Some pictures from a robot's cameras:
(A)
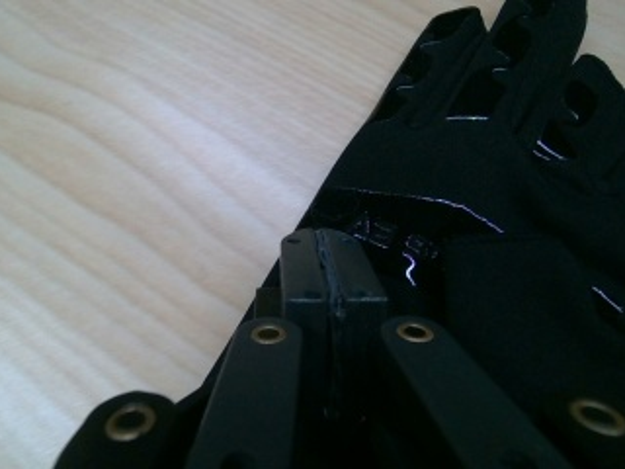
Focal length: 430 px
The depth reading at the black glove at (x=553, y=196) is 113 mm.
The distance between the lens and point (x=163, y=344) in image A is 109 mm.
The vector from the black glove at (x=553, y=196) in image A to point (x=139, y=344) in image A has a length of 114 mm.
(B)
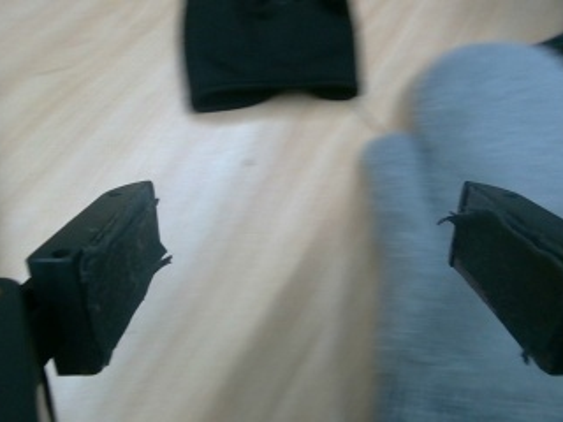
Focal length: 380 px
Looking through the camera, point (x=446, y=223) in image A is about 105 mm away.
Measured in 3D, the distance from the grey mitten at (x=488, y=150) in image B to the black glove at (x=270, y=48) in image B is 117 mm.
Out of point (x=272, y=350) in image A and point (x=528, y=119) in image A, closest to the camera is point (x=272, y=350) in image A.
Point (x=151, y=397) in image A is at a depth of 59 mm.
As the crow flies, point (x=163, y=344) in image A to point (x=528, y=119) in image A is 122 mm.
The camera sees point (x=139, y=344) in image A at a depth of 109 mm.
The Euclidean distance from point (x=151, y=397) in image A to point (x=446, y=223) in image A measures 77 mm.
